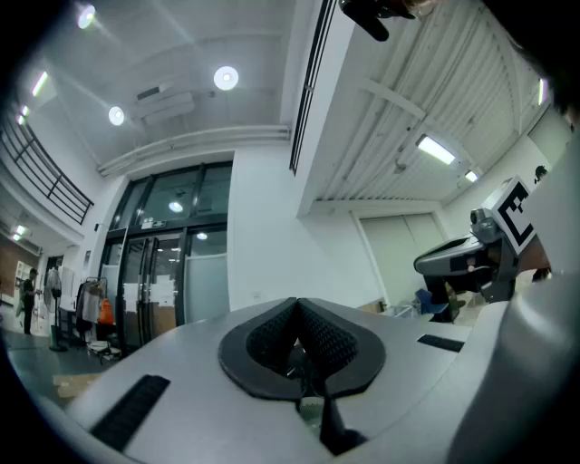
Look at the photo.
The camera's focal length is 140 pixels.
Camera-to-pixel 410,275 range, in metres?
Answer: 2.32 m.
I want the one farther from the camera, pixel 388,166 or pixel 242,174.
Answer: Pixel 242,174.
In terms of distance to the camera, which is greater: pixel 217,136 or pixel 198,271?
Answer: Pixel 217,136.
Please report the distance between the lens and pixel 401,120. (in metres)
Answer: 1.14 m.
